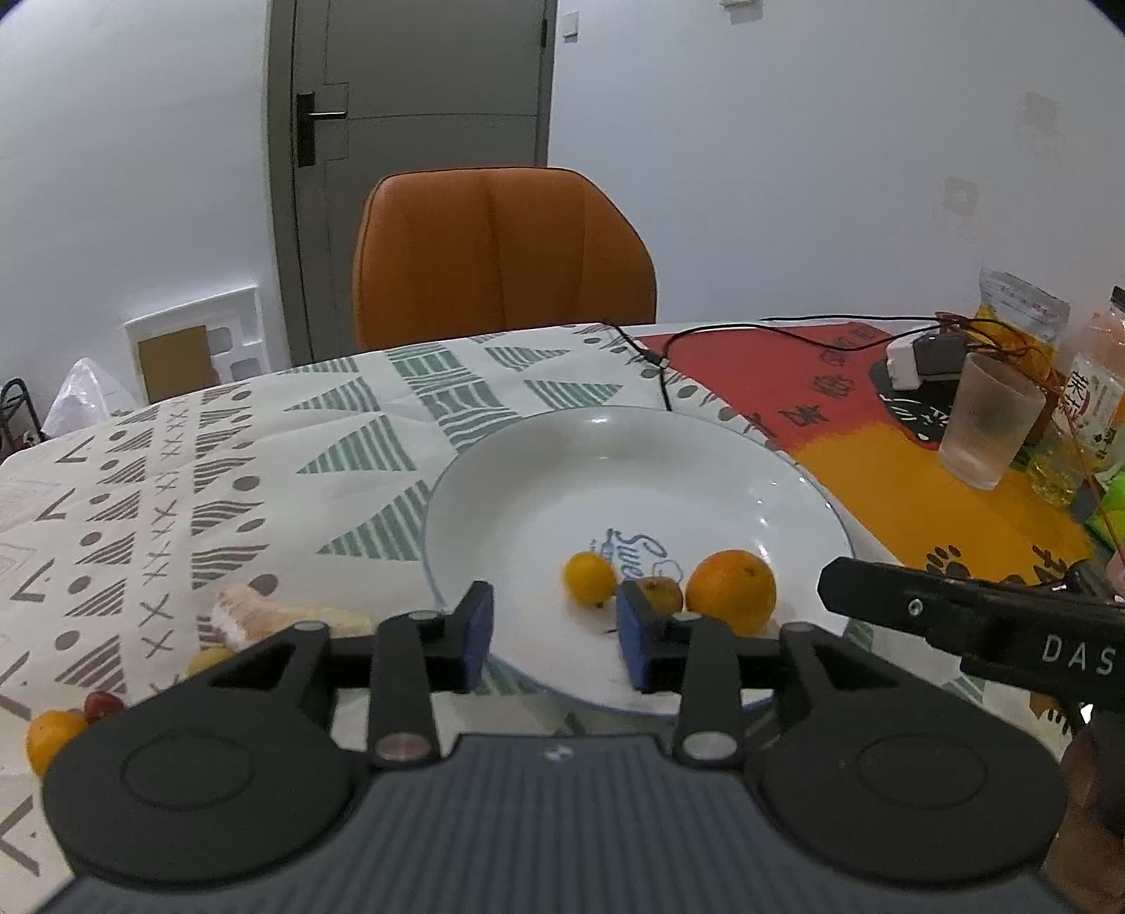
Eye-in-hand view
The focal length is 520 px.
If the camera can't move and both are equally far away, which of the small yellow fruit at column 588, row 577 or the charger would need a more telephoto setting to fill the picture?
1. the charger
2. the small yellow fruit

2

Would swinging the camera right bring the charger closer to the middle of the image?
1. no
2. yes

2

Suppose the image is mirrored so that its top and bottom trade places. Is the charger then on the right or left side?
1. right
2. left

1

A cursor meant for the frosted cup was placed on the small yellow fruit at column 588, row 577 by mistake. Which direction, as seen in this photo, corrects it: right or left?
1. right
2. left

1

Would a sleeve tailored to the charger be too loose on the small yellow fruit at column 588, row 577?
1. yes
2. no

1

If the photo were rotated 180 degrees, which side would the frosted cup end up on, left or right?
1. left
2. right

1

